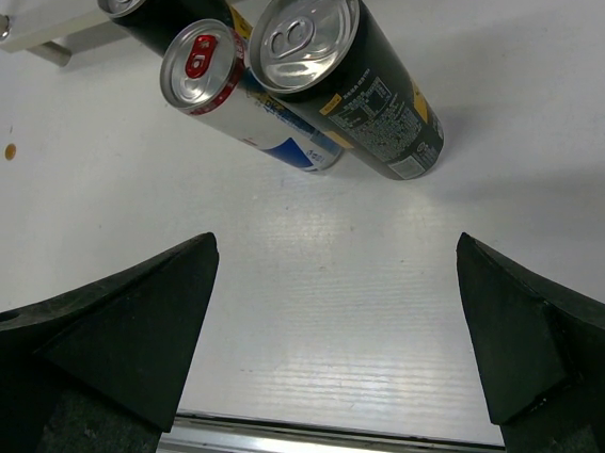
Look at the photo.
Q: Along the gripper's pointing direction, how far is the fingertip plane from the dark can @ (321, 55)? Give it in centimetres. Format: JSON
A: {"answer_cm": 7}
